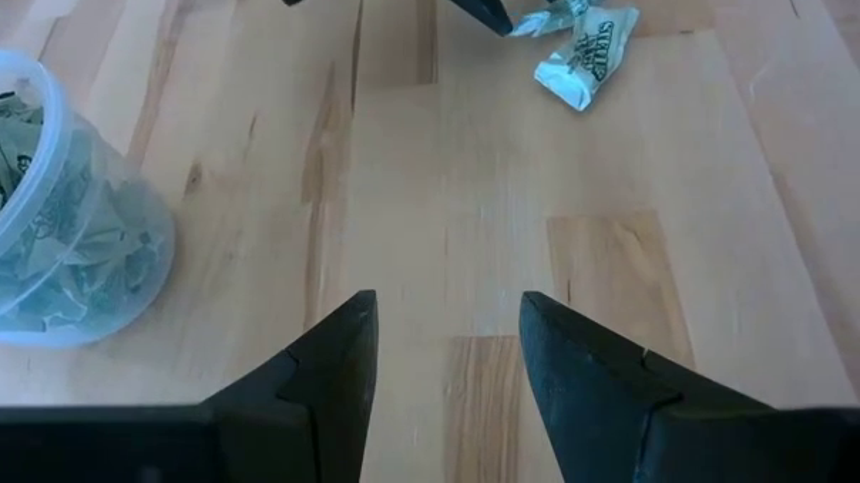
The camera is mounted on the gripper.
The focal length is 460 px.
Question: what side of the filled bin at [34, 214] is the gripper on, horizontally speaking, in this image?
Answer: right

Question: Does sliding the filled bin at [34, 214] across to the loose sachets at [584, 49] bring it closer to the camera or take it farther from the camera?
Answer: farther

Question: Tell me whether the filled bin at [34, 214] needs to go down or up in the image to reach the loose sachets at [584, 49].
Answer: up

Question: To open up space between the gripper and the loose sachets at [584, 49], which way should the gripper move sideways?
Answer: left

